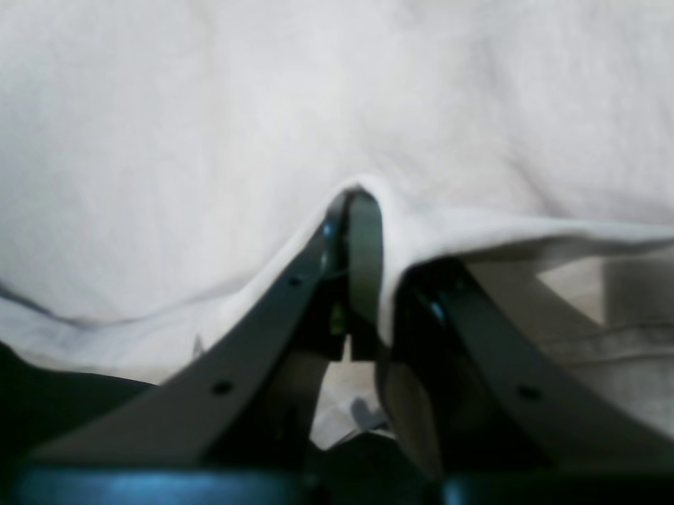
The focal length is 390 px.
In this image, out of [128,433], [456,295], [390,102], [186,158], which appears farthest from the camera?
[186,158]

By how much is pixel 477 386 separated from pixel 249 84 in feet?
0.619

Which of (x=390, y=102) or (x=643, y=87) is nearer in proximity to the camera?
(x=643, y=87)

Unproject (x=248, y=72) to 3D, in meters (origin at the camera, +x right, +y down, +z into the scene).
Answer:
(-0.044, -0.092, 0.201)

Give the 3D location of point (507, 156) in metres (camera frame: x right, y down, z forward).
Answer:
(0.065, -0.037, 0.141)

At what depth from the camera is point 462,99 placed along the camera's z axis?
148 millimetres

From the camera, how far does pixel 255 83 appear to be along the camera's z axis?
19.9 centimetres

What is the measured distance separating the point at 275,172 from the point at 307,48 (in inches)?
2.36

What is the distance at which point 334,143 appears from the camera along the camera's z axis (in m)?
0.178

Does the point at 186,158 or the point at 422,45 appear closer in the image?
the point at 422,45

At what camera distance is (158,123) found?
0.241 m

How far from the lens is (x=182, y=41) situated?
0.226 meters

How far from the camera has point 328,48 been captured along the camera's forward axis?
17.7 centimetres

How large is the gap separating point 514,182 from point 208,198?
0.522 feet

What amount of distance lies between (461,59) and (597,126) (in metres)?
0.057

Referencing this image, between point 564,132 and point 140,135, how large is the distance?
237mm

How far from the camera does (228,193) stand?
212mm

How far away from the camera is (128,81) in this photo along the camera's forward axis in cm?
25.3

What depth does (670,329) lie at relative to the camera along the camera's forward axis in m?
0.112

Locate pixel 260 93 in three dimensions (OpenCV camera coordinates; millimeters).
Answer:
(-38, -80, 198)

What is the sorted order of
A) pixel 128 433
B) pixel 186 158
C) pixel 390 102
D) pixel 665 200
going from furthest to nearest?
pixel 186 158
pixel 390 102
pixel 665 200
pixel 128 433

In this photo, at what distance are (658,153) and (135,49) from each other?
0.916ft
